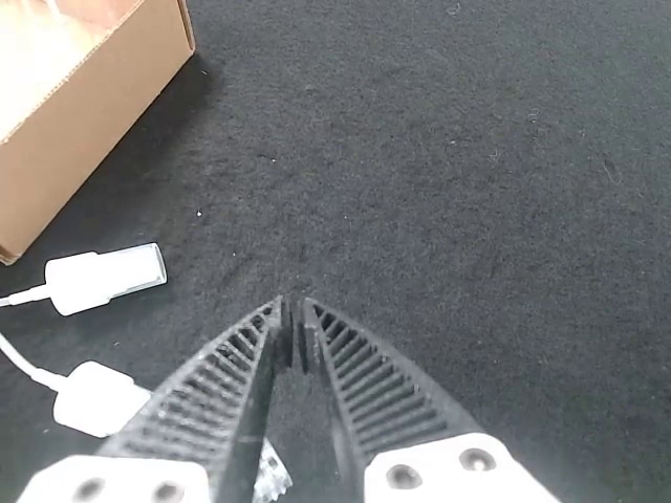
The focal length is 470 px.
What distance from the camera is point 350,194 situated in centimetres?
26.6

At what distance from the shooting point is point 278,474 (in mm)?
206

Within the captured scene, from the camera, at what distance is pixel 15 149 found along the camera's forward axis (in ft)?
0.758

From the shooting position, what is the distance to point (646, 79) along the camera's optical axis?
317 millimetres

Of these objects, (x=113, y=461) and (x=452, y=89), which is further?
(x=452, y=89)

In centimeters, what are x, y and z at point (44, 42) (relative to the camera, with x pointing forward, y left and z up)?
(32.3, 19.4, 14.1)

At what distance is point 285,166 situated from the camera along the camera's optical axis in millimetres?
275

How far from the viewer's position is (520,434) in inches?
8.33

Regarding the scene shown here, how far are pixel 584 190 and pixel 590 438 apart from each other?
135 mm

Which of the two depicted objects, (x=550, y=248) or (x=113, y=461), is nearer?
(x=113, y=461)

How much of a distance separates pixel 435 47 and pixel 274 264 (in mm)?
192

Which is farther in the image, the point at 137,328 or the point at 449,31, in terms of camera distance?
the point at 449,31

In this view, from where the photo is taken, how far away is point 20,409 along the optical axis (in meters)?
0.216

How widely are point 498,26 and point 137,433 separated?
34.7 centimetres

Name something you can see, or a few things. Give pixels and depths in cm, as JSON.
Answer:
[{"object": "cardboard box", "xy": [95, 116], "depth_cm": 26.8}, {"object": "black table", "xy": [472, 157], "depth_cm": 27.9}]

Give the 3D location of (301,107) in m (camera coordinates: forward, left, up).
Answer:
(0.295, 0.017, 0.088)

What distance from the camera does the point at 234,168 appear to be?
27.3 centimetres

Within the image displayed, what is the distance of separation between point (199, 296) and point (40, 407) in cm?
8.6
